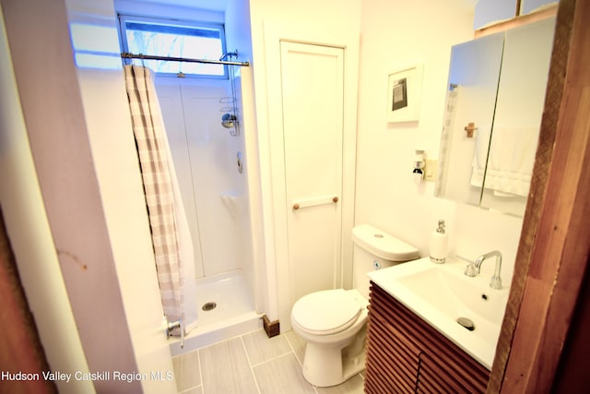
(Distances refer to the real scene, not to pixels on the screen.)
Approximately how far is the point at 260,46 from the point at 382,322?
163cm

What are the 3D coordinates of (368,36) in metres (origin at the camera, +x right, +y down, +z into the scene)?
(0.49, -1.06, 1.68)

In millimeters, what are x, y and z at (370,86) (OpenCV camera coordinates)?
(509, -749, 1712)

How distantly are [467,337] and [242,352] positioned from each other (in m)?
1.48

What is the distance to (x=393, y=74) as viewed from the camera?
4.95 feet

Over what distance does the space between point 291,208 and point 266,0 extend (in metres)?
1.27

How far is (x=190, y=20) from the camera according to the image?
7.11 feet

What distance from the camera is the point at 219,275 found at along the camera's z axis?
263 centimetres

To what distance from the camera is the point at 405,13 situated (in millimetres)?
1407

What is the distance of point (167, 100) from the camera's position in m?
2.19

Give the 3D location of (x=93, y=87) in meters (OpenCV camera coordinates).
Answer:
(-0.32, -0.17, 0.40)

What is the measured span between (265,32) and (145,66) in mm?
693

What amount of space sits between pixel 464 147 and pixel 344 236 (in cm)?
107

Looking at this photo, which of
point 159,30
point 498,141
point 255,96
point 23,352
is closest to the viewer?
point 23,352

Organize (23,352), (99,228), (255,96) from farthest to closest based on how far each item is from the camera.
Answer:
(255,96) > (99,228) > (23,352)

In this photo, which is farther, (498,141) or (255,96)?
(255,96)

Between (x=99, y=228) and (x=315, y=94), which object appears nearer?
(x=99, y=228)

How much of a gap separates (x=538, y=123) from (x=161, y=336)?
5.12 ft

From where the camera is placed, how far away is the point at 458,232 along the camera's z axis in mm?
1281

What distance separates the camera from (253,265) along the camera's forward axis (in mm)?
1912

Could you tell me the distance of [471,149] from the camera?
1162mm

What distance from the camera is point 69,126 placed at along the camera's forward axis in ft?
0.99

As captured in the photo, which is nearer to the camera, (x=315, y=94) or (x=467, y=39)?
(x=467, y=39)
